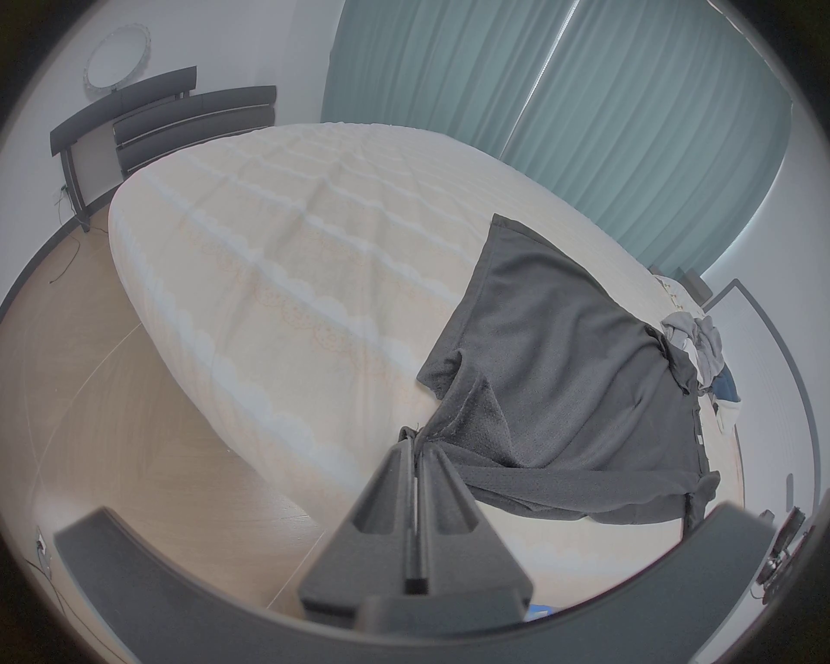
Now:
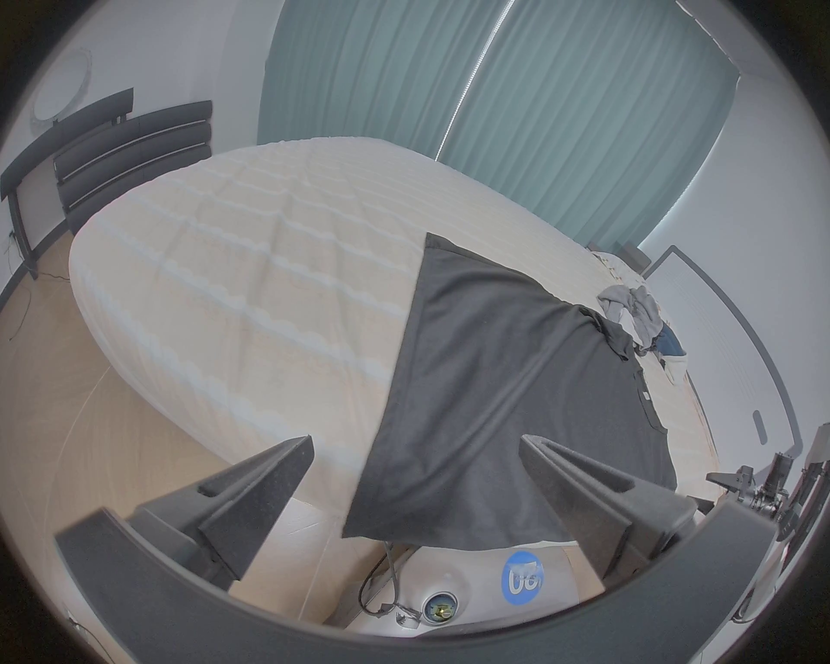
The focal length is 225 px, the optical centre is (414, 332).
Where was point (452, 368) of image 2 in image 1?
[503, 372]
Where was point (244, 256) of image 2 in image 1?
[275, 212]
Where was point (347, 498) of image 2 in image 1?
[330, 517]
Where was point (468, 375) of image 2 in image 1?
[523, 386]
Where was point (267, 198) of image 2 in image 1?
[315, 165]
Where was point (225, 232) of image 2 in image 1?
[263, 189]
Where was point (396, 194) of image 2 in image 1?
[455, 180]
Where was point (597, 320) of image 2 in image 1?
[662, 343]
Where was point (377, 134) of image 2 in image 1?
[439, 130]
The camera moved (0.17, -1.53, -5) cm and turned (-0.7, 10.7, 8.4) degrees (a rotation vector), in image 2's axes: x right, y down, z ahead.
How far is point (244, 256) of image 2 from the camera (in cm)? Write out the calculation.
Match in image 1: (275, 212)
Lens distortion: too large to triangulate
Estimated depth ≈ 20.6 cm
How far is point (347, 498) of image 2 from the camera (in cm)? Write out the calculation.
Match in image 1: (330, 517)
Lens distortion: too large to triangulate
Estimated depth ≈ 14.0 cm
